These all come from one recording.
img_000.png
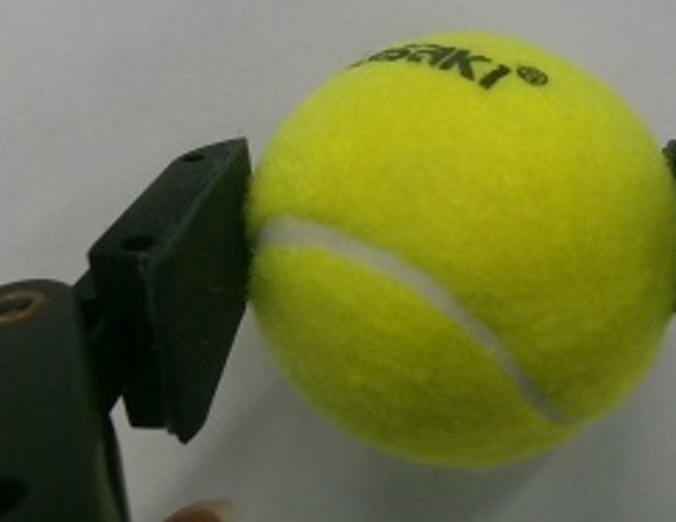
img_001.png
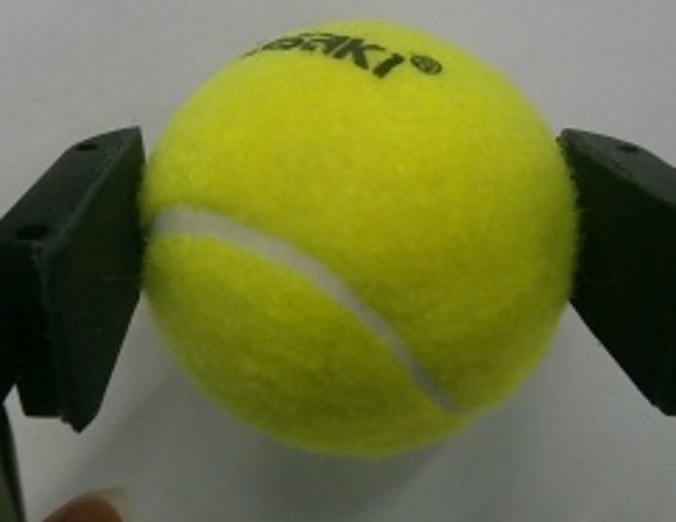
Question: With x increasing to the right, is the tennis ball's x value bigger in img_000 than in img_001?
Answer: Yes.

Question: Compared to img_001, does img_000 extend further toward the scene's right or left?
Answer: Left.

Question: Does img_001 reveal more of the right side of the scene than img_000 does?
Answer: Yes.

